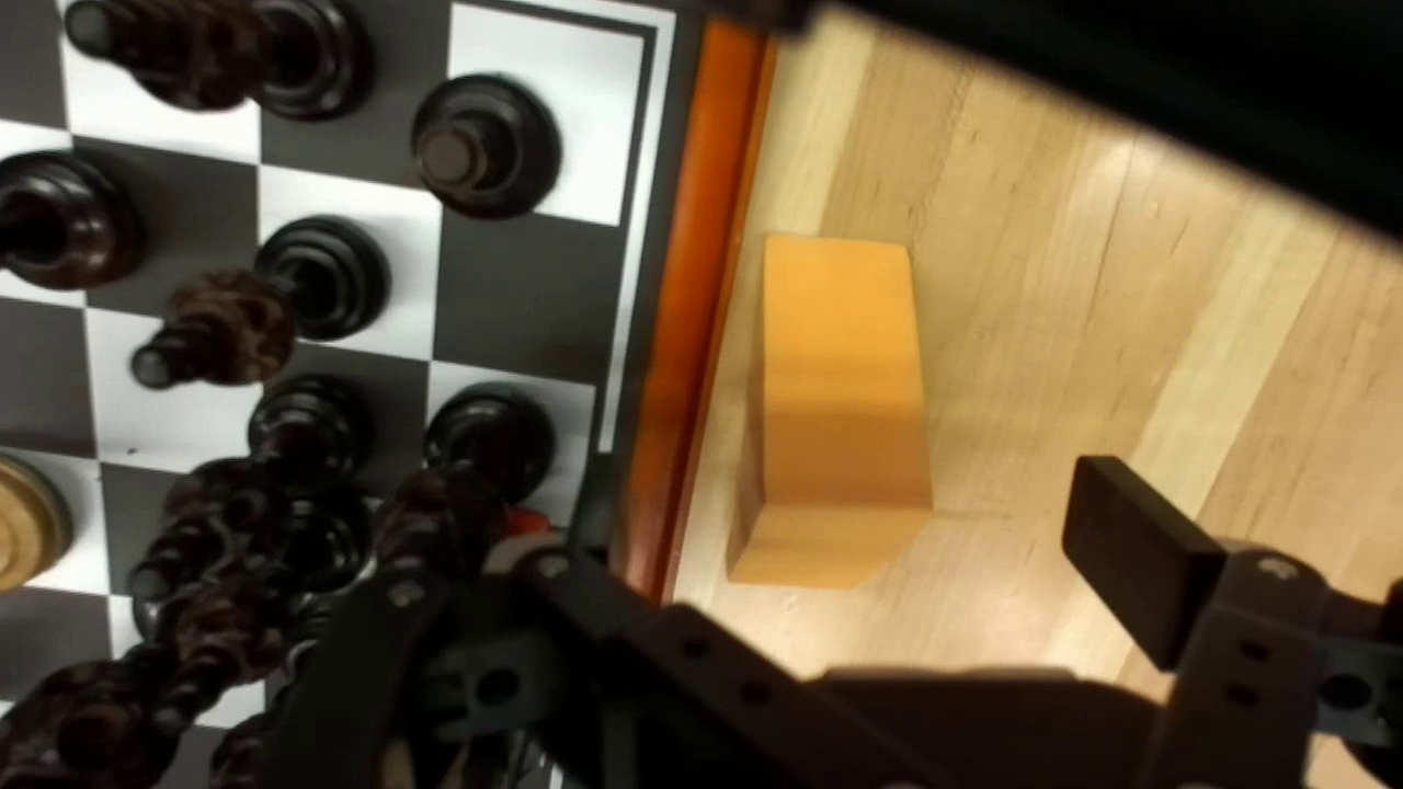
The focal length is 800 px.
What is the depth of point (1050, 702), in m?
0.090
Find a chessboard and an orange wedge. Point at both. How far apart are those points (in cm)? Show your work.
Chessboard: at (525, 295), depth ≈ 19.1 cm
Orange wedge: at (844, 385), depth ≈ 18.4 cm
Offset across the image ≈ 7.8 cm
Depth offset = 19.1 - 18.4 = 0.7 cm
Distance = √(offset across the image² + depth offset²) = √(7.8² + 0.7²) = 7.8 cm
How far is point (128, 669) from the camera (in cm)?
16.5
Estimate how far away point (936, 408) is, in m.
0.224
